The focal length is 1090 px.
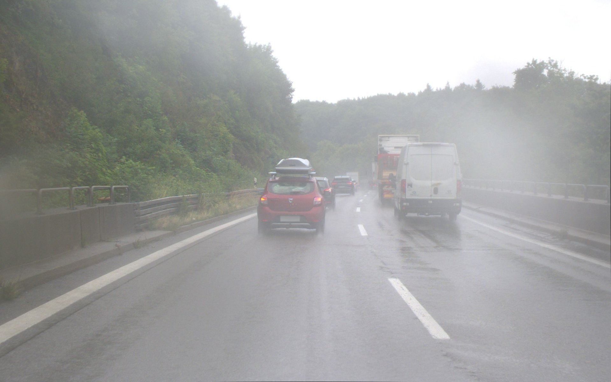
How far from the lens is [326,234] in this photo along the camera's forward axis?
26702 mm

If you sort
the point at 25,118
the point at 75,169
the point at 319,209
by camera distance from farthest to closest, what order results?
the point at 75,169
the point at 25,118
the point at 319,209

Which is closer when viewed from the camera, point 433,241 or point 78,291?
point 78,291

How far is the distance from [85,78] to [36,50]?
2916 mm

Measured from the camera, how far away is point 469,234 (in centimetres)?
3410

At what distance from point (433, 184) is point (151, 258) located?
16.1 m

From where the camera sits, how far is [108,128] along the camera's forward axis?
42.3 metres

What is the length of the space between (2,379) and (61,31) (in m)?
40.2

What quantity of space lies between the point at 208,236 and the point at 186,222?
1.76 m

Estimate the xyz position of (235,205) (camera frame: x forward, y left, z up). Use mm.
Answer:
(39421, 2448, -670)

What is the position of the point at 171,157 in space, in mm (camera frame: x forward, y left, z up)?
(50276, 6071, 1353)

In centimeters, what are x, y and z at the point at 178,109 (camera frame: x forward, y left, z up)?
(6374, 730, 449)

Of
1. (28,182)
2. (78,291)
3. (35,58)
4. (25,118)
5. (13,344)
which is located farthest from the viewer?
(35,58)

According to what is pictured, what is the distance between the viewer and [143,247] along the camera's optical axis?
22.0 metres

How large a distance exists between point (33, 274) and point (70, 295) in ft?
2.99

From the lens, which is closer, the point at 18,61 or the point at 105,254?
the point at 105,254

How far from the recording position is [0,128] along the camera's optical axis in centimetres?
3410

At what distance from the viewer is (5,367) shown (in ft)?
27.7

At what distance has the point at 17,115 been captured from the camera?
33937 mm

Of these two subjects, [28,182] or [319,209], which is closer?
[319,209]

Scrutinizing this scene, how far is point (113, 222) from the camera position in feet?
73.9

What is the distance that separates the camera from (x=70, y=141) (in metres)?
38.6

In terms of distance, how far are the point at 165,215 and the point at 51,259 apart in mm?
12027
